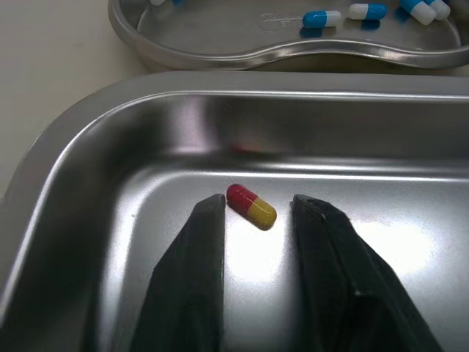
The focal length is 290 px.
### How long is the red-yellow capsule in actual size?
around 0.8 in

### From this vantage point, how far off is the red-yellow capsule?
around 3.8 in

